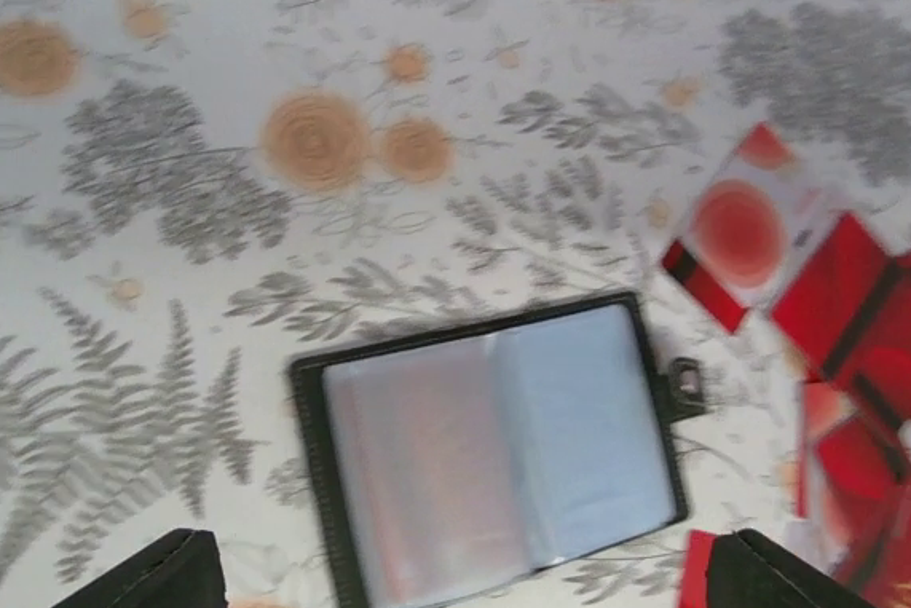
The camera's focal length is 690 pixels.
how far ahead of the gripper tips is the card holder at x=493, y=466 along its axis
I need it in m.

0.149 m

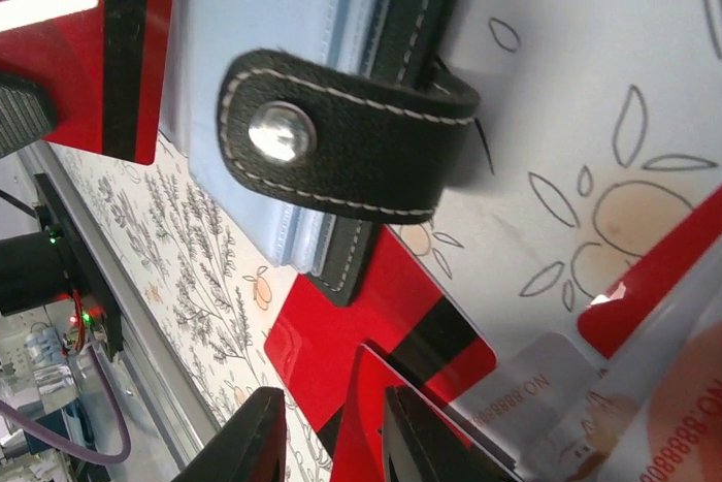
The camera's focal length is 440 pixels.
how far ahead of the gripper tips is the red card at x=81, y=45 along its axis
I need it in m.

0.068 m

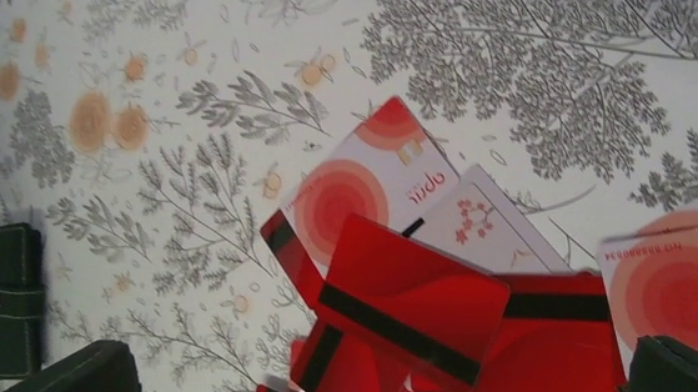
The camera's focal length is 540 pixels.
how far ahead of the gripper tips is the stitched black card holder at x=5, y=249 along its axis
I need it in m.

0.232 m

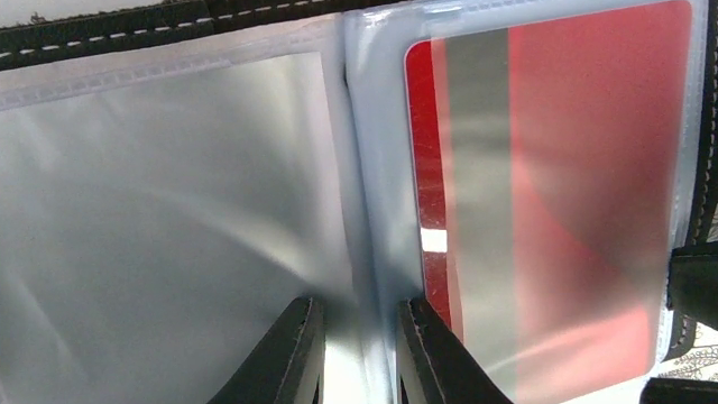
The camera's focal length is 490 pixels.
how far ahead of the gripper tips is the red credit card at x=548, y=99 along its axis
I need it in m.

0.010 m

